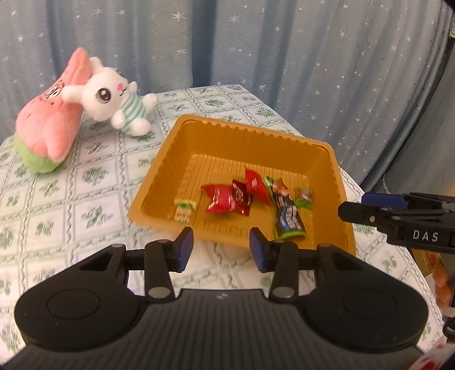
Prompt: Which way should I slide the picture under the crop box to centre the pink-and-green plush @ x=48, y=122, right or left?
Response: Right

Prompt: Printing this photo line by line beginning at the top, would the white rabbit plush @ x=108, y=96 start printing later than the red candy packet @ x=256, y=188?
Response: No

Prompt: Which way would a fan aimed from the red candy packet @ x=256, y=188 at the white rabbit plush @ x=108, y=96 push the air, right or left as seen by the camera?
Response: Left

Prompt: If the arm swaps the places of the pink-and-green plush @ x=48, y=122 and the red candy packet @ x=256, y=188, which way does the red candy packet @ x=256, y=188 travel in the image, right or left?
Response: Left

